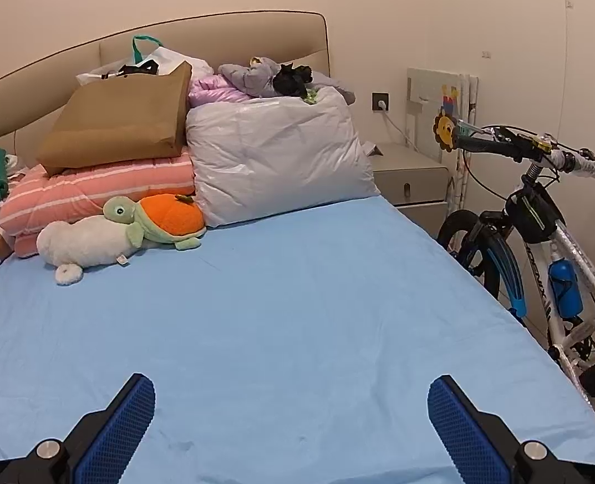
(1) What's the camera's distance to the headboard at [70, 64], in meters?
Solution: 0.979 m
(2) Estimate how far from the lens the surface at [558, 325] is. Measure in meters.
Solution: 0.695 m
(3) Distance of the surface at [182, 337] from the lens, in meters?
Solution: 0.511 m
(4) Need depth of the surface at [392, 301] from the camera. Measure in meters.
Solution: 0.576 m
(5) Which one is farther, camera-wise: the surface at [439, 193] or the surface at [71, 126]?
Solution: the surface at [439, 193]
